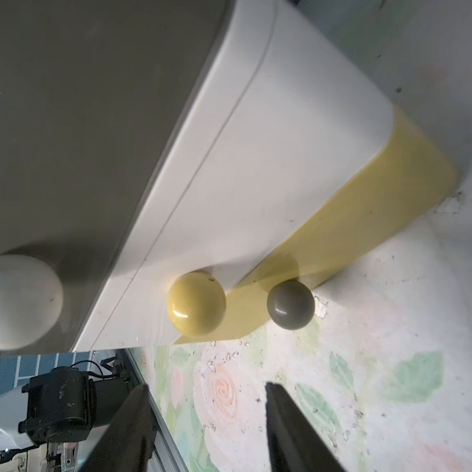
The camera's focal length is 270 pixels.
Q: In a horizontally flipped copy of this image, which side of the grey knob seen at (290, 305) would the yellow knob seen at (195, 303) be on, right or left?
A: right
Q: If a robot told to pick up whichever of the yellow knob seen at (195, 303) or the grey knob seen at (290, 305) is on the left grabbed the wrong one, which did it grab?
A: the grey knob
